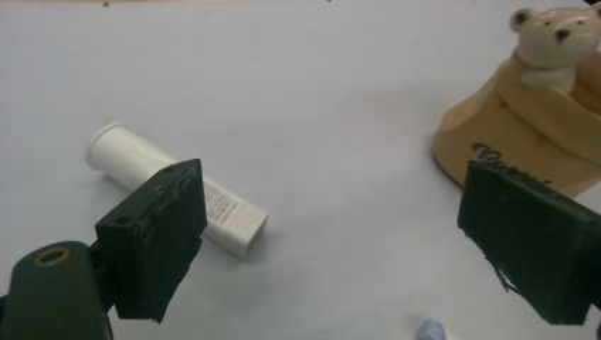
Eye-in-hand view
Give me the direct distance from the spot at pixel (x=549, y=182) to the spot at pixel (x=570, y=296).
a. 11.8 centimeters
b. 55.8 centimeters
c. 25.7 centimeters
a
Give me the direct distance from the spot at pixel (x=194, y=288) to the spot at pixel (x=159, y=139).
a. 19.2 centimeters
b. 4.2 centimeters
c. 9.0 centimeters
c
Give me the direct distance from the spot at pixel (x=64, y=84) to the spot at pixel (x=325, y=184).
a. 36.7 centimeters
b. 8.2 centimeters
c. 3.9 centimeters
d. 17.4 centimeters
d
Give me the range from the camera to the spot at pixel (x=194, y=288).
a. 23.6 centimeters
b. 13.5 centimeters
b
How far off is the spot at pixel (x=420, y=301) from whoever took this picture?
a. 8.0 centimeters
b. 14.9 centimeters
b
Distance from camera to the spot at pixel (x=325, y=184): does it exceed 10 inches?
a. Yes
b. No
b
